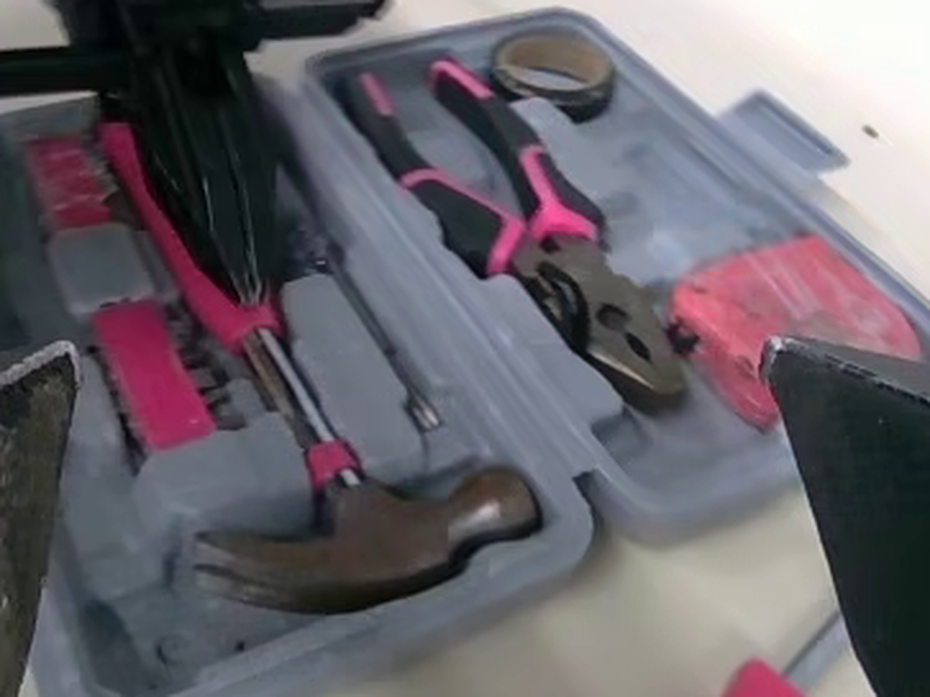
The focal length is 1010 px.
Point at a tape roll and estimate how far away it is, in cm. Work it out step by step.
Pixel: (549, 73)
Opposite edges: (498, 45), (614, 87)
Span in the image = sqrt((614 - 498)^2 + (87 - 45)^2) = 123 px
Physical span ≈ 4.2 cm
Depth = focal length * physical span / span in the image = 1010 * 4.2 / 123 = 34.5 cm
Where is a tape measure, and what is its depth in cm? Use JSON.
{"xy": [803, 313], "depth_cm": 26.3}
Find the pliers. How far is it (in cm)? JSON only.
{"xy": [539, 211], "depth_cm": 28.7}
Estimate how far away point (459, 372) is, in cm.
24.6
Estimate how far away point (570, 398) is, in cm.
24.2
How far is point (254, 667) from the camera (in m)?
0.190
